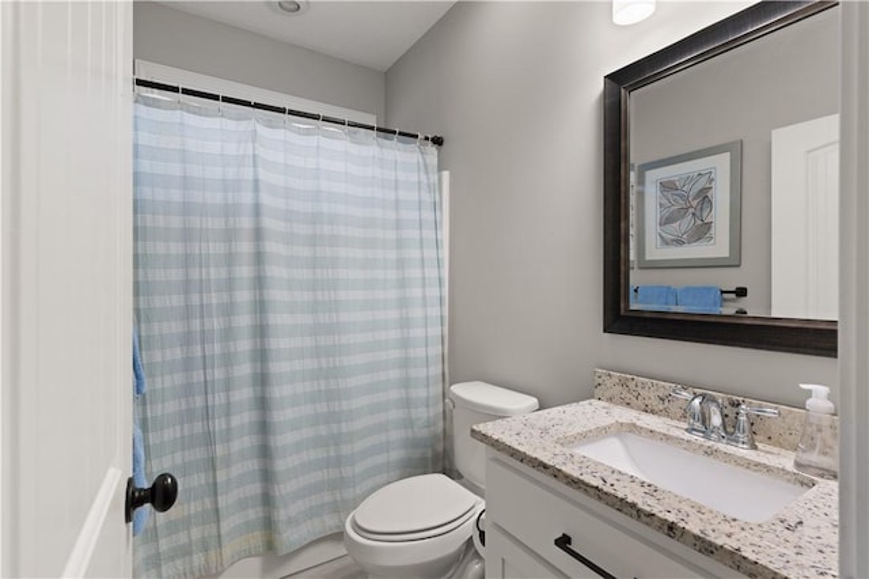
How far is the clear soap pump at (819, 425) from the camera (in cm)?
89.0
